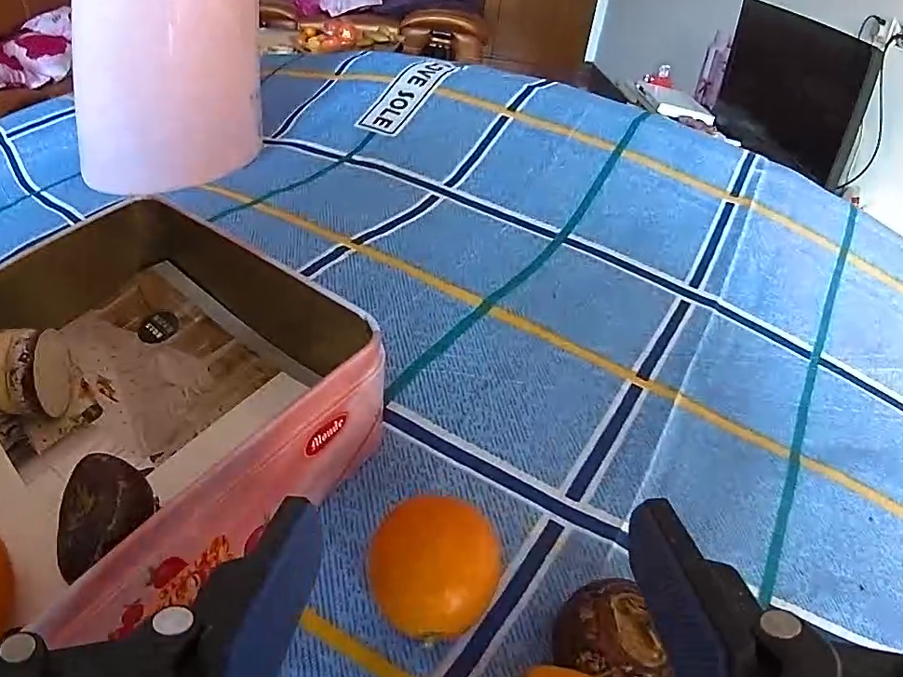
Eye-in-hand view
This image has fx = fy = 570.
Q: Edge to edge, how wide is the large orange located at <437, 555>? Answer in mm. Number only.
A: 34
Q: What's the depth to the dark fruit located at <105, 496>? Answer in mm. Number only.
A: 127
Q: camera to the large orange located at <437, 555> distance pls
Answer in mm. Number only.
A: 139
